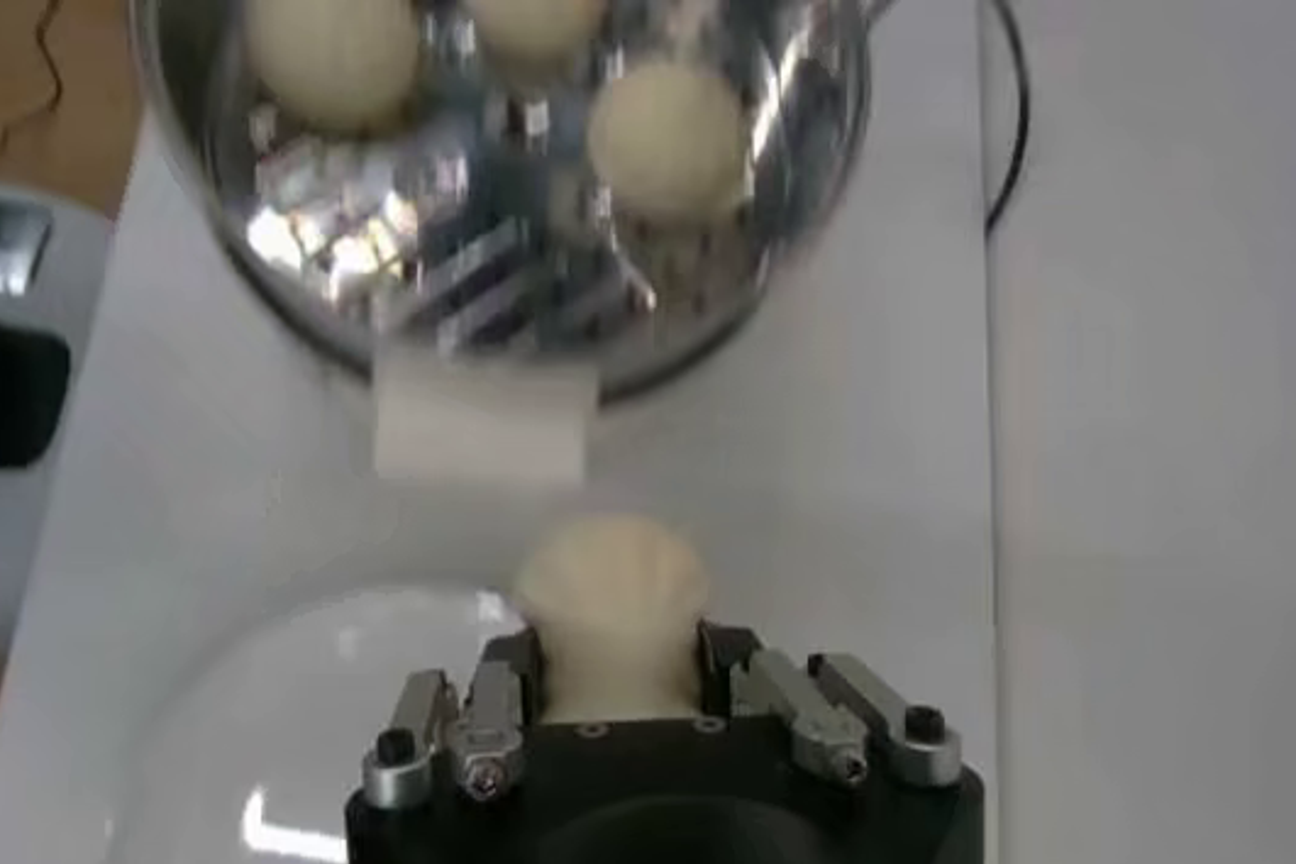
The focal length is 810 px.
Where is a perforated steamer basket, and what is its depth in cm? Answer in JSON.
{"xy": [435, 235], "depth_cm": 37.2}
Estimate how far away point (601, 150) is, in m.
0.368
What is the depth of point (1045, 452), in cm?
55.2
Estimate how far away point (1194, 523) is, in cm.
56.1
